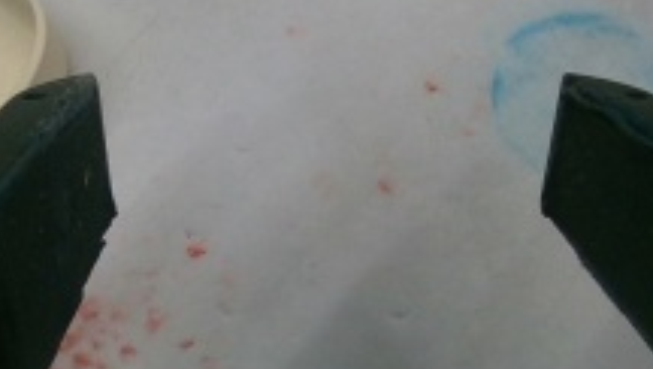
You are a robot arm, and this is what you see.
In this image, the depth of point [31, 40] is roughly 18 cm.
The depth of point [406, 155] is 15 cm.
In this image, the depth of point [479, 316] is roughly 14 cm.
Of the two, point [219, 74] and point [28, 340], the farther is point [219, 74].
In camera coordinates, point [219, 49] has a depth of 18 cm.
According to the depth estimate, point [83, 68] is 18 cm from the camera.
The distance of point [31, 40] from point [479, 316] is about 14 cm.
